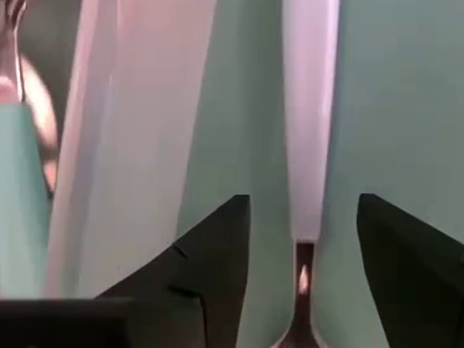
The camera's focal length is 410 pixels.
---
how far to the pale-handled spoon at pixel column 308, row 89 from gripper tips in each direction Left by 0.002 m, then up by 0.033 m, then forward by 0.011 m
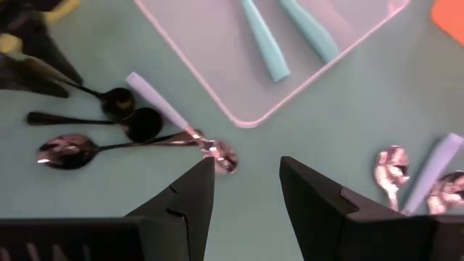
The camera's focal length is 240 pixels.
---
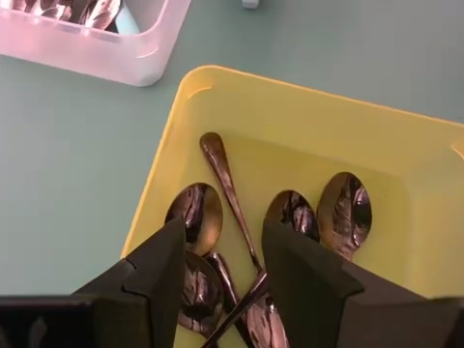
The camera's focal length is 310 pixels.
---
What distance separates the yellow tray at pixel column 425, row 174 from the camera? 0.217 m
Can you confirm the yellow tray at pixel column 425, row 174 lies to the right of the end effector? Yes
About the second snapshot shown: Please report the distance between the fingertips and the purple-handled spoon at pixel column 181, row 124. 0.156 m
